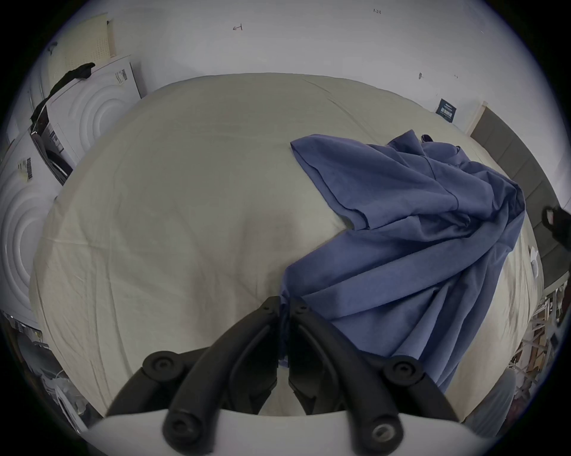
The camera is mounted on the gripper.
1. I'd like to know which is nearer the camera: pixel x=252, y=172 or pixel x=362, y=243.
Pixel x=362, y=243 sits closer.
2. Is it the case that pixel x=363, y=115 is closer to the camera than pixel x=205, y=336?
nope
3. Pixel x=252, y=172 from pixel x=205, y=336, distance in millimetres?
About 160 mm.
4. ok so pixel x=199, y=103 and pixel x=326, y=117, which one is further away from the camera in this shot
Farther: pixel x=199, y=103
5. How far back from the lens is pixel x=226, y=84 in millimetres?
Maybe 394 mm.
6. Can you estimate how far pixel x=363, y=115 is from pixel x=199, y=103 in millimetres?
Somewhere around 382 mm.
